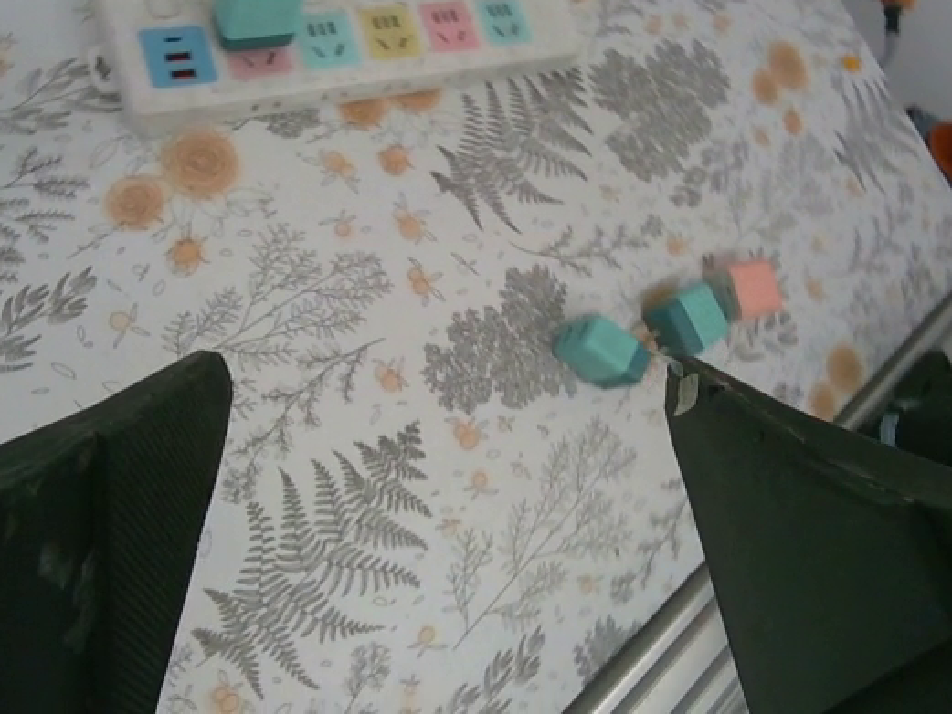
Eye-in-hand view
Query: Camera's view: is rightward or leftward the way to push the teal plug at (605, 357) so it ends up touching the white power strip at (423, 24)?
1. rightward 2. leftward
Result: 2
Query: Which side of the white power strip, left or right from the camera's view, can a gripper come in from sideways with no risk of bumping the teal plug?
1. right 2. left
Result: 2
Query: If you slide a sheet of paper up over the printed photo from its bottom edge, which of the teal plug or the white power strip gets hidden first?
1. the white power strip 2. the teal plug
Result: 2
